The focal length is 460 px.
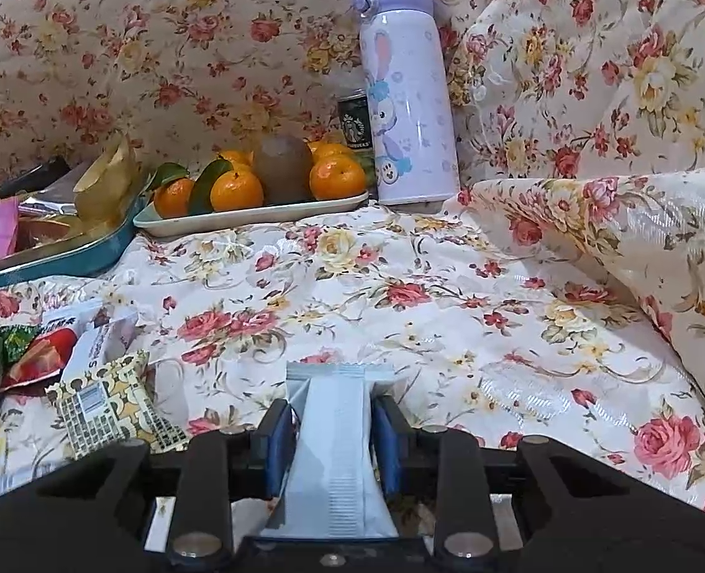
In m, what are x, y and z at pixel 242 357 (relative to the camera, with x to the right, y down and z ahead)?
(-0.049, 0.032, 0.203)

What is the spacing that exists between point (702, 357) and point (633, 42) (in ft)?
0.51

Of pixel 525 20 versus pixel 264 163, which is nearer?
pixel 525 20

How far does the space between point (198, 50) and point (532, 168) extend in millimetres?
305

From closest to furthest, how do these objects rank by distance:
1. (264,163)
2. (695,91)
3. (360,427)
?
(360,427), (695,91), (264,163)

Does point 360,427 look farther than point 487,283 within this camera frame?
No

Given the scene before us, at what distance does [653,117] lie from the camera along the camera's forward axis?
0.573ft

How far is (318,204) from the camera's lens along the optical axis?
33.3 cm

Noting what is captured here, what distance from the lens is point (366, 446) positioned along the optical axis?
0.368 feet

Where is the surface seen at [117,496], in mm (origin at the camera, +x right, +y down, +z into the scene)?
(-37, 33, 62)

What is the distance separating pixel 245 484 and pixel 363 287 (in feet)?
0.54

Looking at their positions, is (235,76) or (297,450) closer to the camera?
(297,450)

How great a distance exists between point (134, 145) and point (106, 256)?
7.25 inches

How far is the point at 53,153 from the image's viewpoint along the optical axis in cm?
41.3

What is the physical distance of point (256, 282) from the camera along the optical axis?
0.27 metres

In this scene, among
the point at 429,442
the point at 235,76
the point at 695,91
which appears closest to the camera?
the point at 429,442

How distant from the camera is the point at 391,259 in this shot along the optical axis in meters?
0.27

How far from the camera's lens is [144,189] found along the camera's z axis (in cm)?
39.3

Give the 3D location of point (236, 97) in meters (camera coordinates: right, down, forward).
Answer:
(-0.109, -0.180, 0.407)

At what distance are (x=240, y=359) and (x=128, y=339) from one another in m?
0.07

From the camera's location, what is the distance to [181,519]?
0.193ft

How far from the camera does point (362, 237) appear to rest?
0.28 meters

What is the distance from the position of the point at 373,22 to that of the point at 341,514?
0.33m
